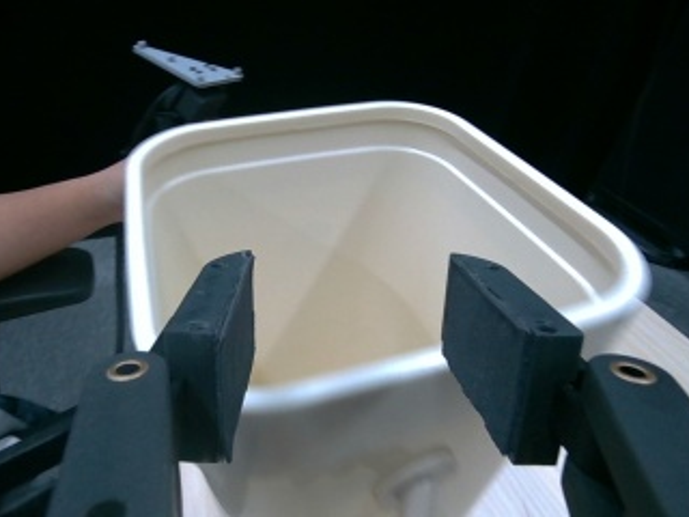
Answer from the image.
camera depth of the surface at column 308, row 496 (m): 0.160
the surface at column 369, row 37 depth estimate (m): 1.310
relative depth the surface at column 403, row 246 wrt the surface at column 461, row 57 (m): -1.186
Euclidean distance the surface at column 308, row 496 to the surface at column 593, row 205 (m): 1.967
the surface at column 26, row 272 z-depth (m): 0.473
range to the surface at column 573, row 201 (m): 0.196
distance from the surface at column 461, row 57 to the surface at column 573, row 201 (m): 1.443
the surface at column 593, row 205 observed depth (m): 1.855
